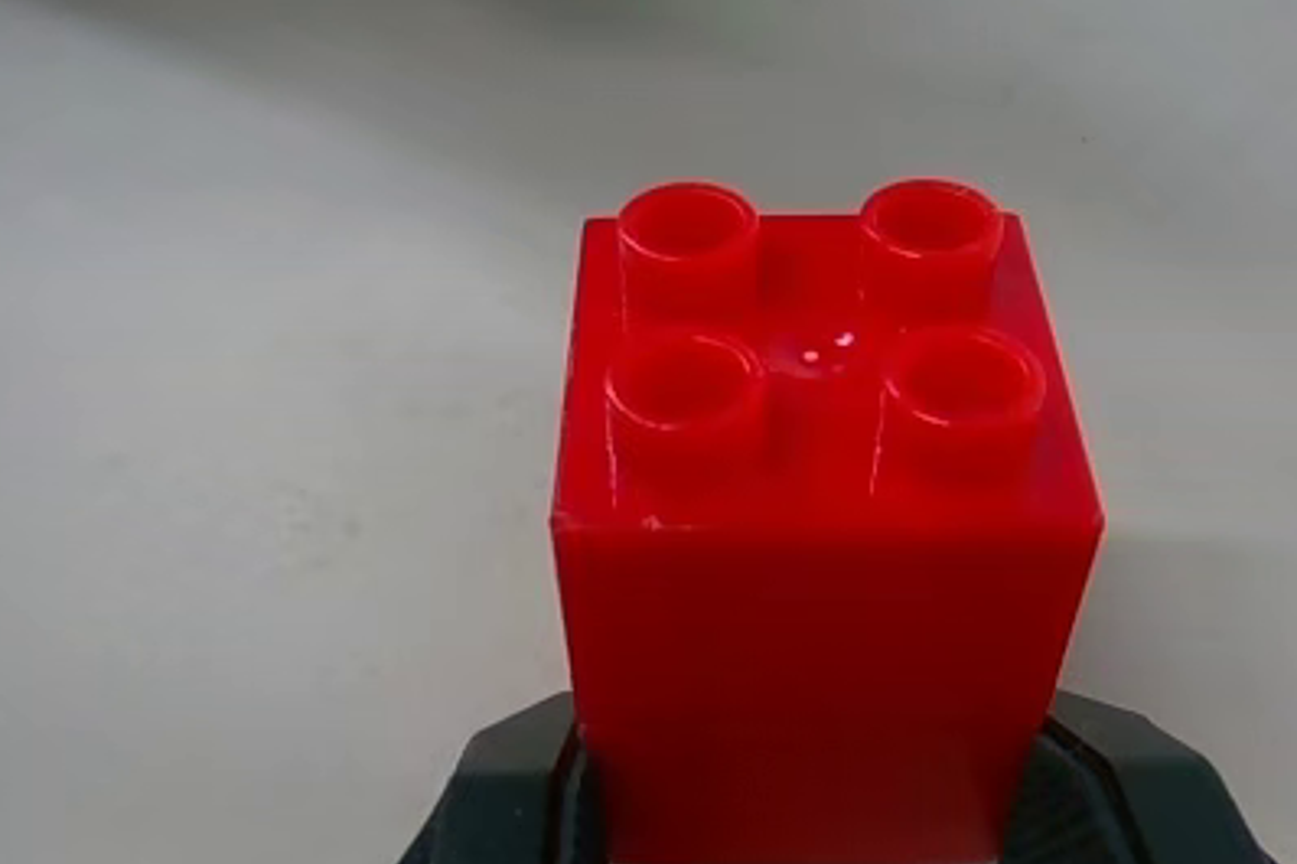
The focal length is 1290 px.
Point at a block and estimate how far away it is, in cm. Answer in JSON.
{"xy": [832, 520], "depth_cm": 7.2}
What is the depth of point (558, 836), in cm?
7.4
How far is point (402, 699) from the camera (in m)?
0.115
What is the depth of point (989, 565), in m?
0.073
